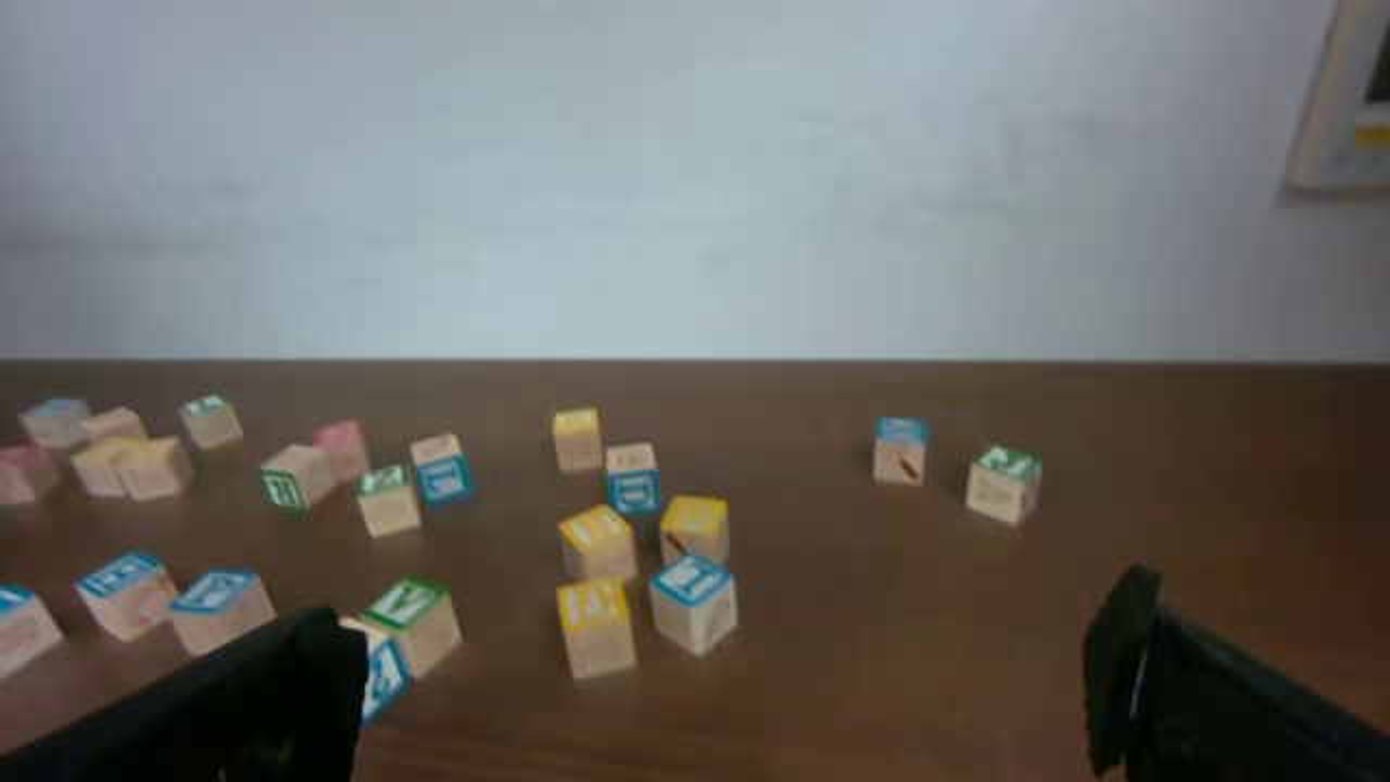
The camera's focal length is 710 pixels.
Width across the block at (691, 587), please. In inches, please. 1.8
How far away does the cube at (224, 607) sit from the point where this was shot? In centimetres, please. 34.3
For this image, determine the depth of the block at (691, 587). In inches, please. 13.1
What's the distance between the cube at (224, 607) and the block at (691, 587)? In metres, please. 0.230
